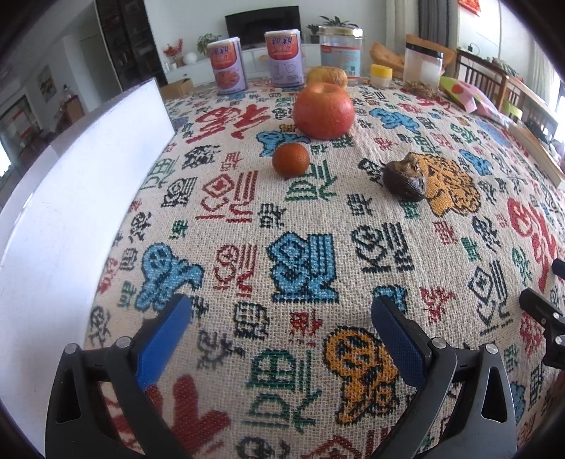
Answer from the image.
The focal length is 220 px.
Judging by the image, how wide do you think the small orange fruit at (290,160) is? 3.2 centimeters
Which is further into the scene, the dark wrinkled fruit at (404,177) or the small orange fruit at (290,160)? the small orange fruit
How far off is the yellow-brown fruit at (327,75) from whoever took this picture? 27.0 centimeters
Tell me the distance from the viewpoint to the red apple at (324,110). 18.8 centimeters
